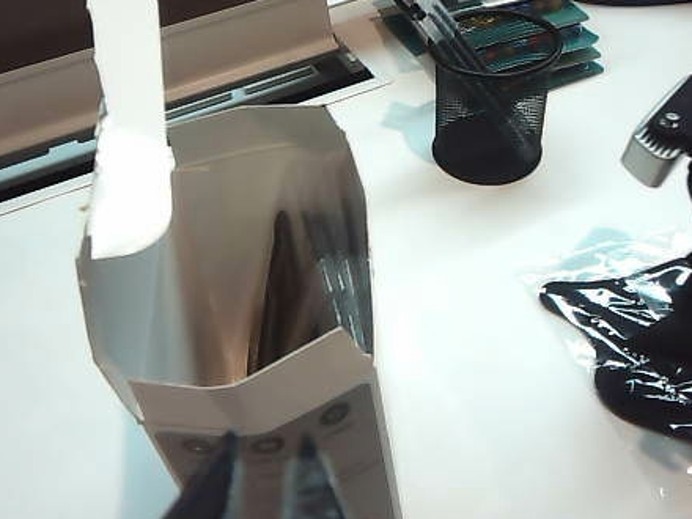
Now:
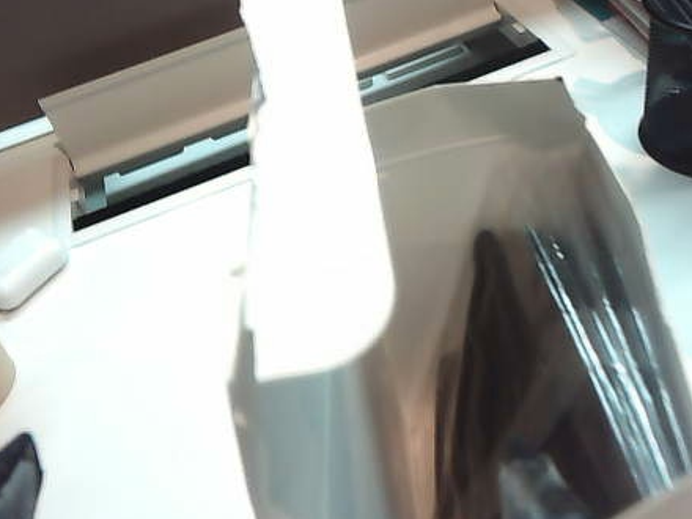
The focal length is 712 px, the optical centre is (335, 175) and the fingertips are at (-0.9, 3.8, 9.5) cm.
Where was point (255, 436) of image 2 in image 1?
[92, 291]
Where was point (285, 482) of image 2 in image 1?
[115, 329]
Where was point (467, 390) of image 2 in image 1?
[266, 322]
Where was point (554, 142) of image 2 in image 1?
[327, 149]
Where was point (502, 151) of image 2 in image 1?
[291, 154]
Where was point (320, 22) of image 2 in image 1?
[145, 69]
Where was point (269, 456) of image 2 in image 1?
[103, 314]
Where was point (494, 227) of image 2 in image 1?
[287, 208]
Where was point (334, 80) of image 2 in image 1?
[153, 106]
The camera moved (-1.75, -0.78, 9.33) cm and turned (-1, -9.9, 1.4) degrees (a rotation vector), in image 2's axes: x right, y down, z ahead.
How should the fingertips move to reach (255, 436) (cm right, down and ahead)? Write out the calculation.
Match in image 1: (92, 291)
Lens distortion: small
With the camera's turn undone = (92, 291) rotated by (1, 9.9, -1.4) degrees = (226, 278)
Parallax in y = 278 - 436 = -158 px
Pixels from centre = 278 - 175 = 103 px
Depth = (focal length × move down - pixels from centre × move ahead) / parallax = (712 × (-0.78) - 103 × 9.33) / (-158) = (-555.36 - 960.99) / (-158) = -1516.35 / (-158) = 9.6 cm
Right of the camera = (x - centre x) × depth / focal length = (255 - 335) × 9.6 / 712 = -1.1 cm
Down from the camera = (y - centre y) × depth / focal length = (436 - 175) × 9.6 / 712 = 3.5 cm
From the fingertips = (right, down, depth) - fingertips = (-1.1, 3.5, 9.6) - (-0.9, 3.8, 9.5) = (-0.2, -0.3, 0.1) cm
Is that point where the fingertips would close? yes
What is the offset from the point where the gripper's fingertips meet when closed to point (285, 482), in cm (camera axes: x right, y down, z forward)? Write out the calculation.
Match in image 1: (115, 329)
Lens distortion: small
With the camera's turn undone = (115, 329) rotated by (1, 9.9, -1.4) degrees = (248, 314)
Parallax in y = 314 - 482 = -168 px
Pixels from centre = 314 - 175 = 139 px
Depth = (focal length × move down - pixels from centre × move ahead) / parallax = (712 × (-0.78) - 139 × 9.33) / (-168) = (-555.36 - 1296.87) / (-168) = -1852.23 / (-168) = 11.0 cm
Right of the camera = (x - centre x) × depth / focal length = (285 - 335) × 11.0 / 712 = -0.8 cm
Down from the camera = (y - centre y) × depth / focal length = (482 - 175) × 11.0 / 712 = 4.7 cm
From the fingertips = (right, down, depth) - fingertips = (-0.8, 4.7, 11.0) - (-0.9, 3.8, 9.5) = (0.1, 0.9, 1.5) cm
Is that point where the fingertips would close? maybe
